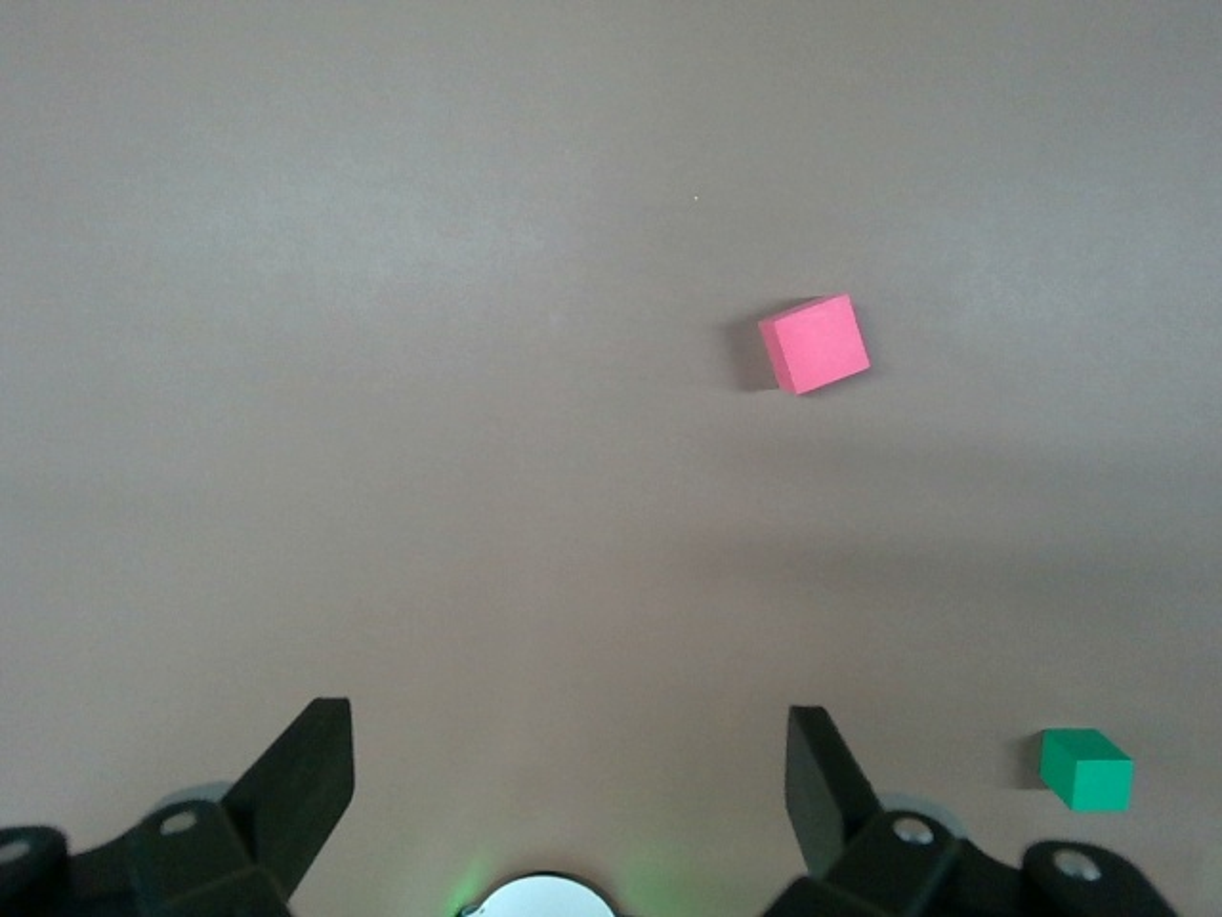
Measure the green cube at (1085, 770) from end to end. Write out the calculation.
True span ≈ 7.3 cm
Edge pixels: (1085, 728), (1085, 812)
Span in pixels = 812 - 728 = 84 px
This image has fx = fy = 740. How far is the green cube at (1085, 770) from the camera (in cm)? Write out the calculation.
Distance = focal length × true span / span in pixels = 740 × 7.3 / 84 = 64.3 cm
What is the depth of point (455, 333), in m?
0.62
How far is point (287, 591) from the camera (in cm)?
66.3
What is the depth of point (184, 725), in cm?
68.9
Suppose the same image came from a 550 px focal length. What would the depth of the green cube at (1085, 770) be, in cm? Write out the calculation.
Distance = focal length × true span / span in pixels = 550 × 7.3 / 84 = 47.8 cm
